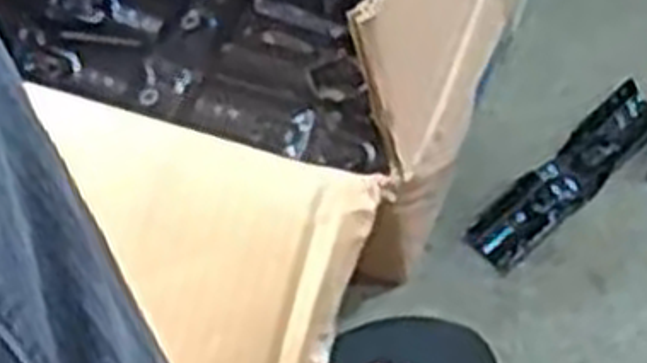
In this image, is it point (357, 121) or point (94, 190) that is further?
point (357, 121)

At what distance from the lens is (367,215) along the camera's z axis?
0.576 meters

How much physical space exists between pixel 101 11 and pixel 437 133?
0.248m

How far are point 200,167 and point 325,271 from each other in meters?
0.071

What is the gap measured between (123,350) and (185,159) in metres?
0.140

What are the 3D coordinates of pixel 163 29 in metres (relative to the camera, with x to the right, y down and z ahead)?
(-0.089, -0.085, 0.744)

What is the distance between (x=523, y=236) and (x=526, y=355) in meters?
0.065

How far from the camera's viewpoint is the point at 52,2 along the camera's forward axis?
75.7 cm

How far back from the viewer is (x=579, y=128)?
28.39 inches

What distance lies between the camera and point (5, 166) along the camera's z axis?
0.433 metres

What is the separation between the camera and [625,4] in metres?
0.755

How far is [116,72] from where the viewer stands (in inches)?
29.03

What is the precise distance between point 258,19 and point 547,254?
208mm

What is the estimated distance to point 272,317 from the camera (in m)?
0.584

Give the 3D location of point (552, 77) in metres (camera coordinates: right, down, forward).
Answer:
(0.130, -0.059, 0.739)

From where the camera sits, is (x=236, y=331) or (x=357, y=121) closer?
(x=236, y=331)

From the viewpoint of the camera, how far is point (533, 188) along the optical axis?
2.329ft

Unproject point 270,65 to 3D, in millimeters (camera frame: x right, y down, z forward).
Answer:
(-29, -64, 730)

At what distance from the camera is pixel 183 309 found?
588 millimetres

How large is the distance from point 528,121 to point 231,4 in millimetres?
181
